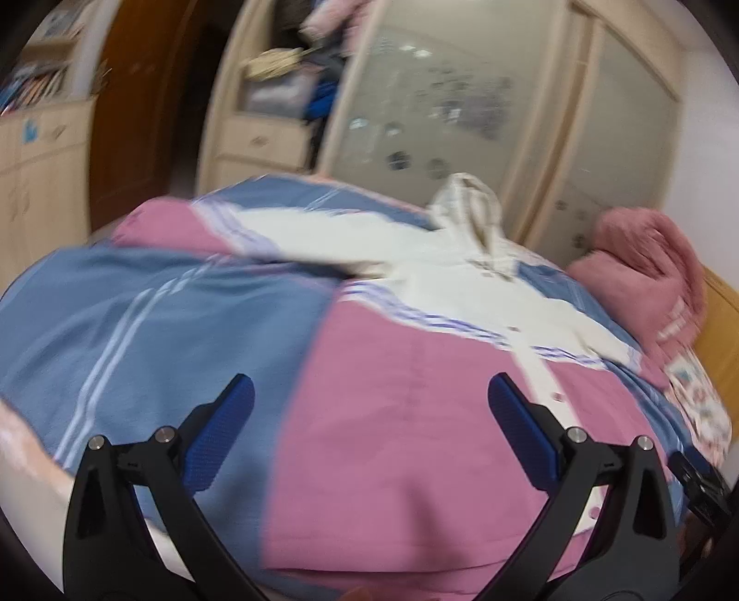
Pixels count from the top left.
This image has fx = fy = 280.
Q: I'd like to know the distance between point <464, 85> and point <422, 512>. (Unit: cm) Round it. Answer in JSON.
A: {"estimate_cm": 126}
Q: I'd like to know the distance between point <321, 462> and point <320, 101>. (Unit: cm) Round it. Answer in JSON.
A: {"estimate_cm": 122}
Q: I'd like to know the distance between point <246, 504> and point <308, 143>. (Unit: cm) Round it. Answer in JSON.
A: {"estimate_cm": 126}
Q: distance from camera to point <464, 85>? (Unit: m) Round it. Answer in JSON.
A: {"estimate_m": 0.86}
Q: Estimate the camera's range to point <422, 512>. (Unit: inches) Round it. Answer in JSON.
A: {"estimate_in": 5}
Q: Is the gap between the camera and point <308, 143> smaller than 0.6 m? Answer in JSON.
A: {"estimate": false}
